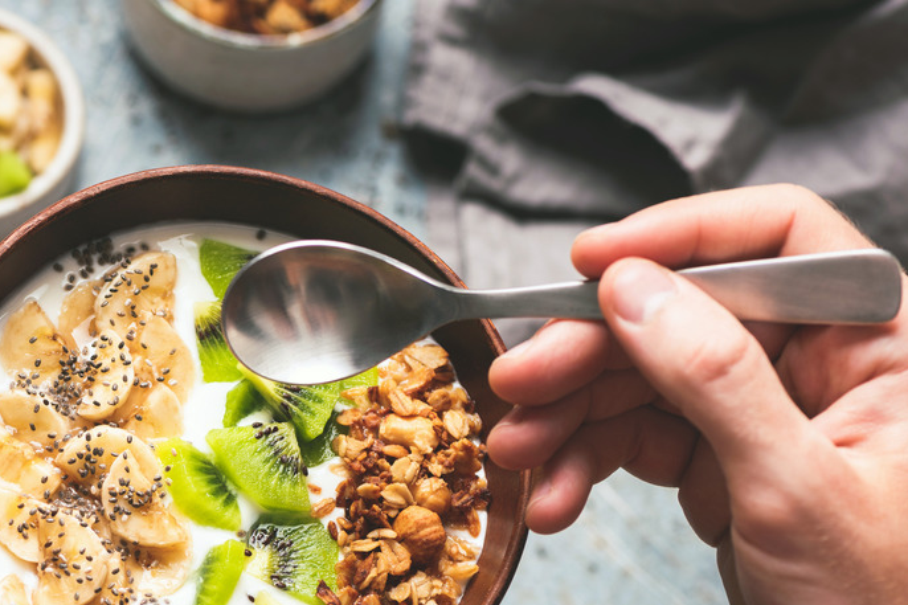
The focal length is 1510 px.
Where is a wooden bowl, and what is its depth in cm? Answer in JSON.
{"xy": [227, 208], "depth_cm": 42.0}
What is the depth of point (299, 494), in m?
0.39
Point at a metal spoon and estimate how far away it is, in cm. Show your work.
Location: (401, 303)
Edges: (221, 314), (899, 282)
Apparent size = √((899 - 221)² + (314 - 282)²) = 679 px
True size ≈ 17.0 cm
Distance from the camera = focal length · true size / apparent size = 1510 · 17.0 / 679 = 37.8 cm
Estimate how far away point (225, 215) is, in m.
0.42
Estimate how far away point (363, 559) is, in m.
0.39
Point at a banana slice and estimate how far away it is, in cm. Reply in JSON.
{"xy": [70, 565], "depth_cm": 37.8}
